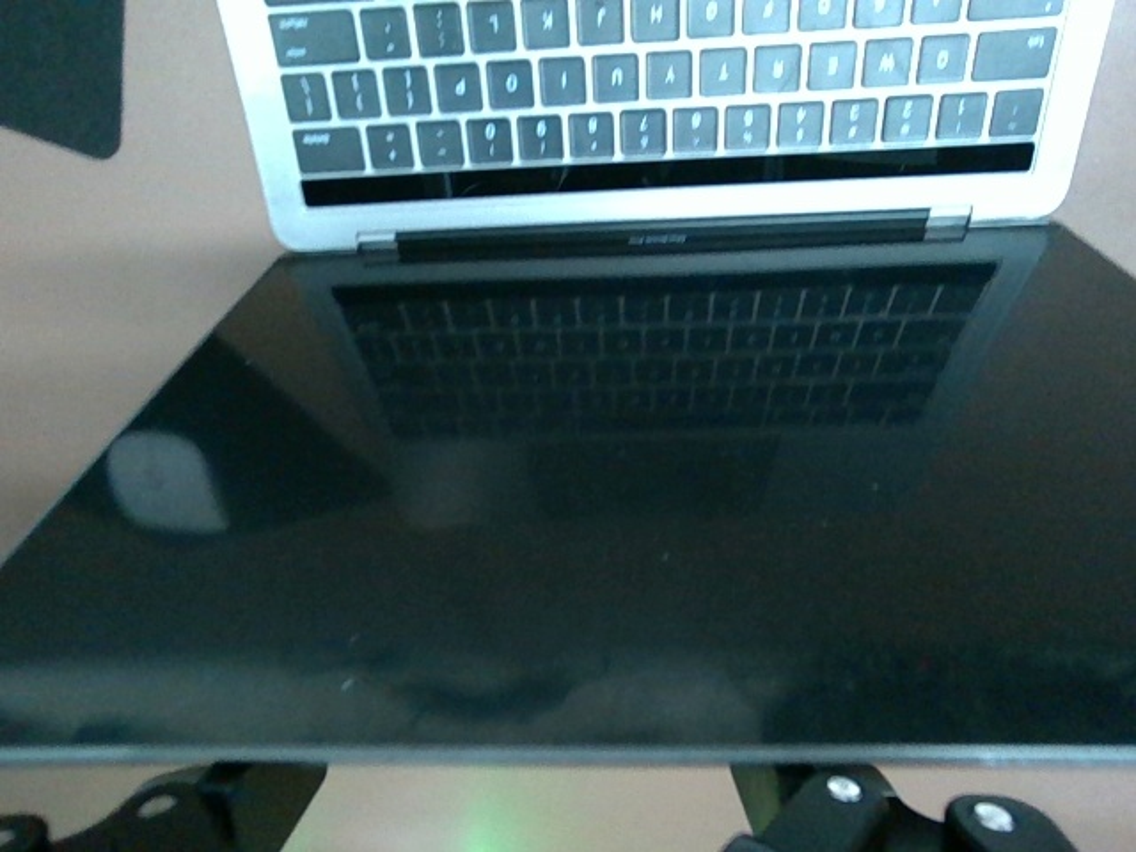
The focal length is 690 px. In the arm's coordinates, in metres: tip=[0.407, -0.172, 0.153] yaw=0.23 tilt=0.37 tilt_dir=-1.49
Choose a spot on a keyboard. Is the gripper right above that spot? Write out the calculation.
Keyboard: at (480, 84)
Where the gripper would land: (569, 419)
Offset right in the picture ~ -0.031 m
Offset up in the picture ~ 0.132 m
Picture right, in the arm's axes = (cos(yaw), sin(yaw)) = (cos(0.23), sin(0.23)) = (0.974, 0.228)
Picture up, in the arm's axes = (-sin(yaw), cos(yaw)) = (-0.228, 0.974)
Move = offset right * picture right + offset up * picture up = -0.031 * (0.974, 0.228) + 0.132 * (-0.228, 0.974) = (-0.060, 0.122) m
Goal = tip + move = (0.407, -0.172) + (-0.060, 0.122) = (0.347, -0.050) m
Distance to move = sqrt((-0.060)**2 + 0.122**2) = 0.136 m
Lined up (within 0.02 m)? 0.136 >= 0.02, so no
